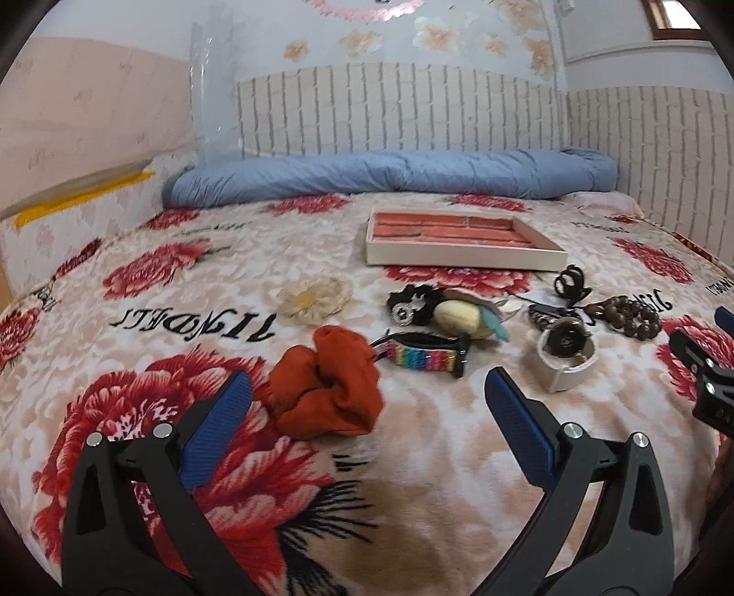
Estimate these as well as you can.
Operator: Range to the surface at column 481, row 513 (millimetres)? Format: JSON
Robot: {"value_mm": 105}
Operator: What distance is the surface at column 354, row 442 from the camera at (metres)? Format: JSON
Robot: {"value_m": 0.162}
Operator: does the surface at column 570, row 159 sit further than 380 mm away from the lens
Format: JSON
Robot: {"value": true}
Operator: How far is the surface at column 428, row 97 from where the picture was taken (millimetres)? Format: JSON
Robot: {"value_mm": 1136}
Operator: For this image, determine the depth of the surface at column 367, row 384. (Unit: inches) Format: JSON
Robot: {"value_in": 6.1}
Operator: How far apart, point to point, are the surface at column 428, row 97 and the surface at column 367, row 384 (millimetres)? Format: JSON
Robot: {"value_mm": 1441}
